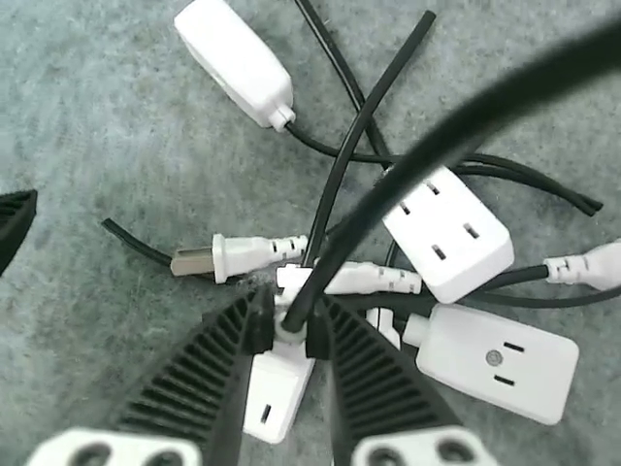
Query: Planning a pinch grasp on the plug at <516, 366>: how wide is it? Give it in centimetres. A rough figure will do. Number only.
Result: 3
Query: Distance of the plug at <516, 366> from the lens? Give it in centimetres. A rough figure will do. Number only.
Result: 14
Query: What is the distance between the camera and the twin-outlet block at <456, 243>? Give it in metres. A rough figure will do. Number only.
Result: 0.13
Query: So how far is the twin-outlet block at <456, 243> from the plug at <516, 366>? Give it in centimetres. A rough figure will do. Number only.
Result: 5
